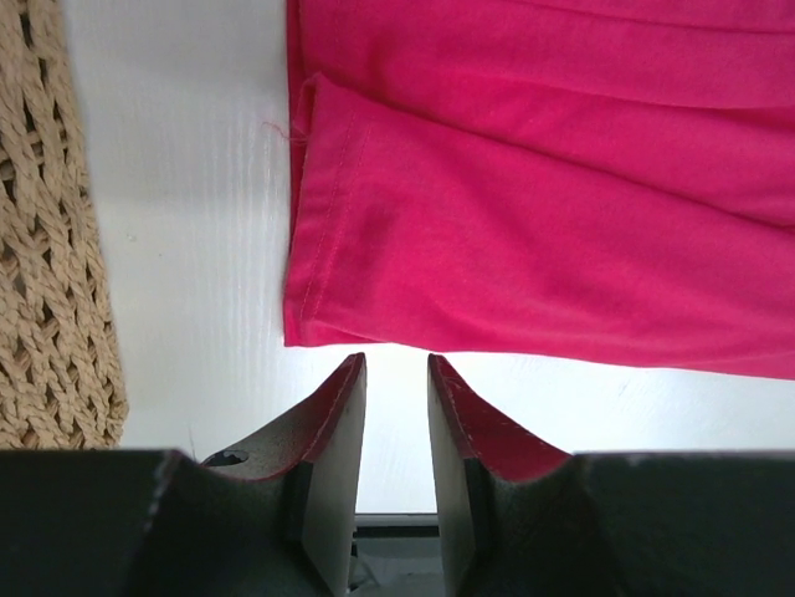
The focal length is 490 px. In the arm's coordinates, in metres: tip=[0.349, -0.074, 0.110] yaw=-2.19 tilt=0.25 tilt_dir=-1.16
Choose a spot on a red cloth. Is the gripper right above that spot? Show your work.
Red cloth: pixel (544, 177)
Going straight down, the gripper lands at: (364, 234)
Error right in the picture ~ 0.079 m
Error up in the picture ~ 0.020 m
Picture right, in the arm's axes = (cos(yaw), sin(yaw)) = (cos(-2.19), sin(-2.19)) = (-0.580, -0.814)
Picture up, in the arm's axes = (-sin(yaw), cos(yaw)) = (0.814, -0.580)
Move = error right * picture right + error up * picture up = 0.079 * (-0.580, -0.814) + 0.020 * (0.814, -0.580) = (-0.030, -0.076) m
Target = tip + move = (0.349, -0.074) + (-0.030, -0.076) = (0.319, -0.150) m
Distance to move = sqrt((-0.030)**2 + (-0.076)**2) = 0.082 m
Lined up (within 0.02 m)? 0.082 >= 0.02, so no
